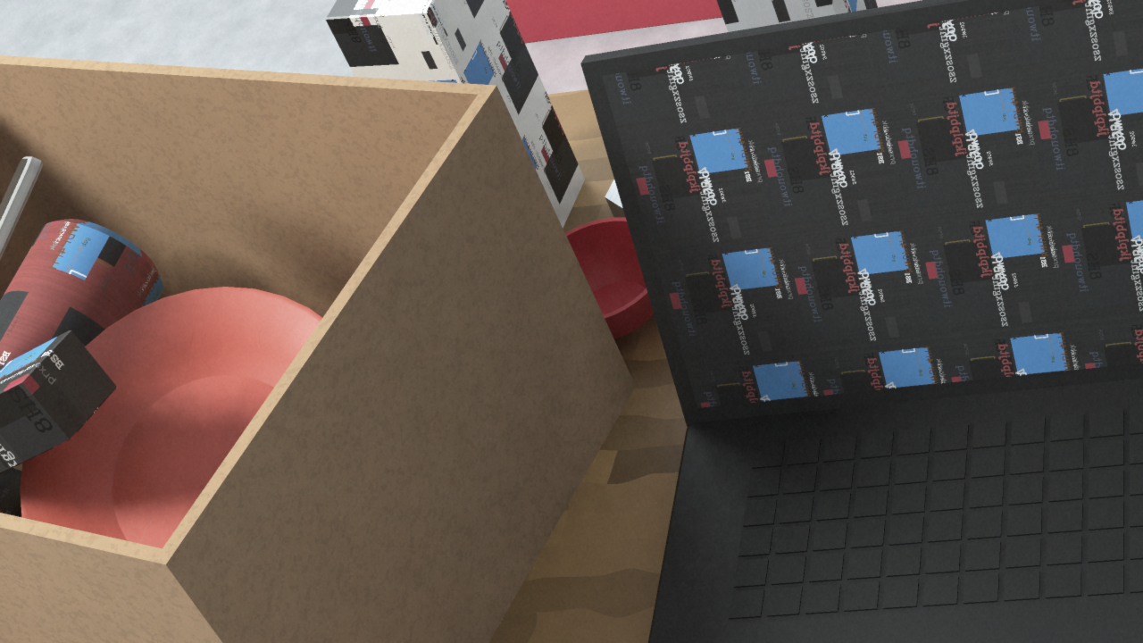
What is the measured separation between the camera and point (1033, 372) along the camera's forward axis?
42.87 inches

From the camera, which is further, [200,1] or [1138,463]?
[200,1]

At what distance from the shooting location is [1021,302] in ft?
3.513

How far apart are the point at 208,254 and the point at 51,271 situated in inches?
4.19

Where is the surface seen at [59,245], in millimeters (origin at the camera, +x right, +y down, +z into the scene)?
(-289, -43, 1235)

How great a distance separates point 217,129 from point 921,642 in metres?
0.473

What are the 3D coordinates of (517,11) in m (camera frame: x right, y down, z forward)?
(-0.074, -0.424, 2.989)

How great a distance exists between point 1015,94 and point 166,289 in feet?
1.887

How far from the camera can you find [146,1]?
3472mm

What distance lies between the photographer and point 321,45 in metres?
3.208

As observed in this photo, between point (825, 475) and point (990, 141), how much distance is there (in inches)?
7.44

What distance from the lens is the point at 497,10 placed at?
1.252m

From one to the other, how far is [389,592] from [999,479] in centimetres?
29.9

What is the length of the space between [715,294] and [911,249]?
10.4cm

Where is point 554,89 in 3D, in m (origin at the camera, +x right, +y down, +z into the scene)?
(-0.023, -0.311, 2.934)

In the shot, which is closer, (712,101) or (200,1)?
(712,101)

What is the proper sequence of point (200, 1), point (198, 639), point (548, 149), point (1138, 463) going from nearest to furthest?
point (198, 639) → point (1138, 463) → point (548, 149) → point (200, 1)

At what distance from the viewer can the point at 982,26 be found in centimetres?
100.4

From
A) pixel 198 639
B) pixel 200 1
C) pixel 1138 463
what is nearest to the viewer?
pixel 198 639

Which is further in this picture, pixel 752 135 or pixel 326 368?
pixel 752 135

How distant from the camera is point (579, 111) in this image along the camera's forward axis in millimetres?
1406

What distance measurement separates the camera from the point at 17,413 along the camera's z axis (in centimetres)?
107.8

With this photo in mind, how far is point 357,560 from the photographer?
101.4 cm
